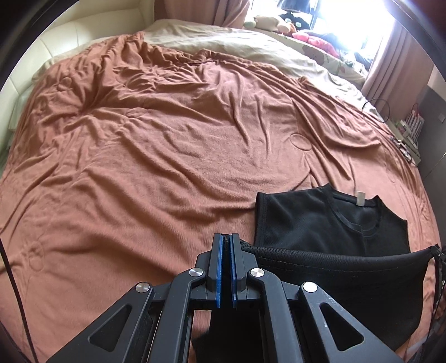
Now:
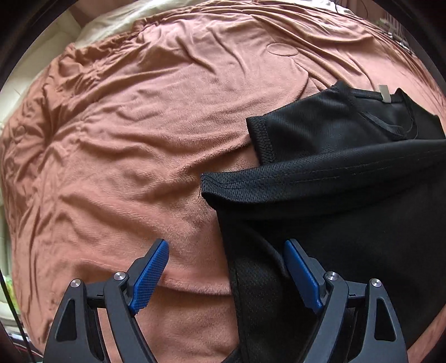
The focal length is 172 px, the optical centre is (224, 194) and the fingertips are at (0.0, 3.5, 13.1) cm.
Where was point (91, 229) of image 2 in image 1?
[116, 213]
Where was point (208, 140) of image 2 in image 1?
[229, 196]
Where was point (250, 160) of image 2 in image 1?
[250, 219]
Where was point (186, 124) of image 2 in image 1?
[217, 177]
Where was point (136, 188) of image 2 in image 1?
[169, 204]
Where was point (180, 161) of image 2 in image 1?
[207, 201]
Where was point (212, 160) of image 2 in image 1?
[228, 210]
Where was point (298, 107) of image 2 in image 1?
[291, 196]
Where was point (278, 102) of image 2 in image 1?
[280, 186]
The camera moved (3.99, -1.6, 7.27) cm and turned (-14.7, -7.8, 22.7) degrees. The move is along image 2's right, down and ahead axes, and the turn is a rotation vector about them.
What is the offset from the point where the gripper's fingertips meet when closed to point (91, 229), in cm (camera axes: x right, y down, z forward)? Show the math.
Match in image 1: (116, 213)
Lens distortion: too large to triangulate
Estimated depth ~ 14.0 cm
Right of the camera ~ -14.1 cm
Down from the camera ~ 3.7 cm
From the fingertips = (right, down, depth) - fingertips = (-14.1, 3.7, 14.0) - (0.0, 3.5, 13.1) = (-14.1, 0.2, 0.9) cm
Would closing now pinch that exact spot? no
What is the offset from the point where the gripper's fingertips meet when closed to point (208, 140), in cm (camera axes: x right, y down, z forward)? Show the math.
Match in image 1: (229, 196)
Lens distortion: small
With the camera's turn undone = (229, 196) rotated by (14.7, 7.8, -22.7) degrees = (244, 145)
Parallax in x = 244 - 208 = 36 px
Pixels from centre = 244 - 224 = 20 px
Depth = (focal length * move right - pixels from centre * move ahead) / parallax = (172 * 3.99 - 20 * 7.27) / 36 = (686.28 - 145.4) / 36 = 540.88 / 36 = 15.0 cm
Right of the camera = (x - centre x) * depth / focal length = (208 - 224) * 15.0 / 172 = -1.4 cm
Down from the camera = (y - centre y) * depth / focal length = (140 - 194) * 15.0 / 172 = -4.7 cm
From the fingertips = (right, down, depth) - fingertips = (-1.4, -4.7, 15.0) - (0.0, 3.5, 13.1) = (-1.4, -8.2, 1.9) cm
Would closing now pinch that exact spot? no
